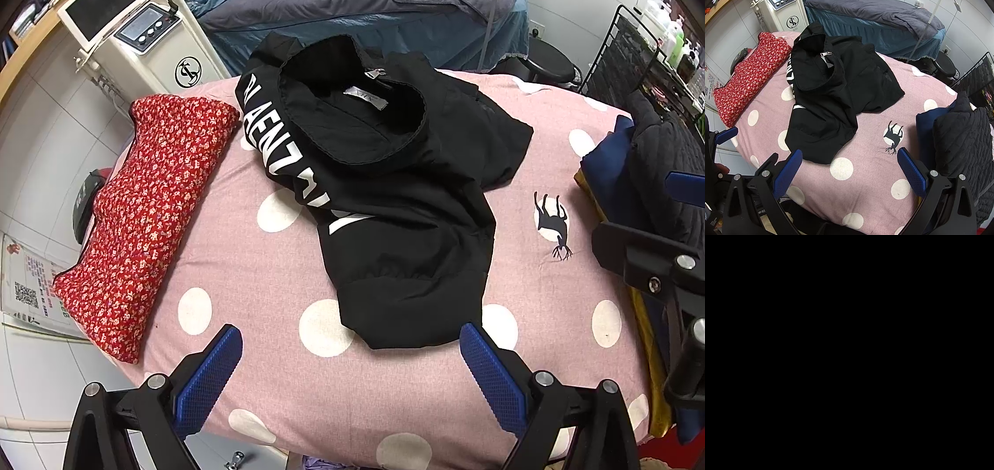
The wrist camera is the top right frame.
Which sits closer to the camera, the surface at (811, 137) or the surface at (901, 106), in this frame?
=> the surface at (811, 137)
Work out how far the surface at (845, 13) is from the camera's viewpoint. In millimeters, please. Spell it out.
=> eight hundred twenty-four millimetres
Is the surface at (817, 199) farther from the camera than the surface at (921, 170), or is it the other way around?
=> the surface at (817, 199)
